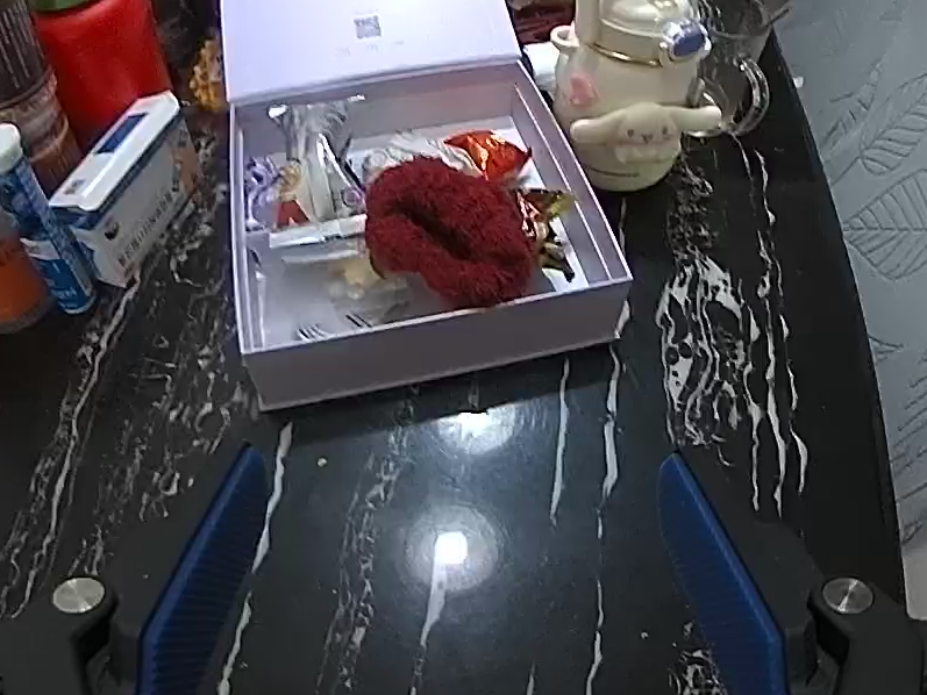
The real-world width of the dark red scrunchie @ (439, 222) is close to 64 millimetres.
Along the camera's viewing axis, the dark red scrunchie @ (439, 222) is 392 millimetres out.
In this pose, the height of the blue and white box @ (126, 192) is 80 millimetres.
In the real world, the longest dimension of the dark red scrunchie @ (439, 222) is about 103 millimetres.
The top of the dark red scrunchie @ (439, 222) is 95 millimetres above the table.
